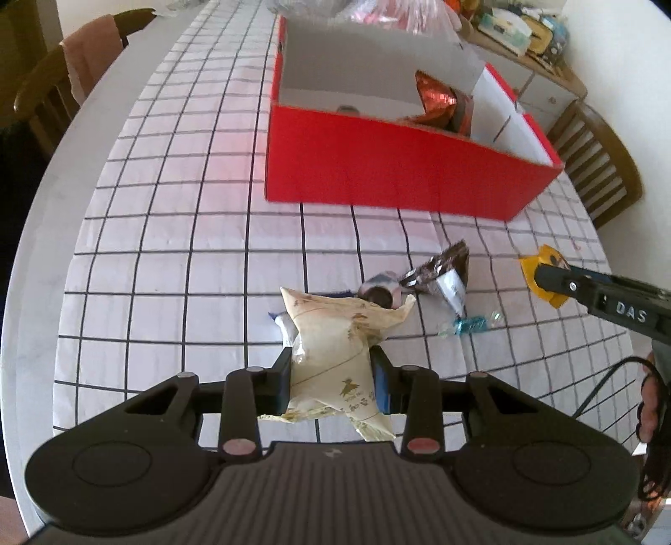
I'd like the distance from the camera to point 276,23. Report lengths in centimeters. Just the number.
45.1
Point 193,34 — depth, in centimeters? Just the number.
39.4
Please report the distance between the lens and point 554,259. Report lengths in centimeters. Just the number.
19.7
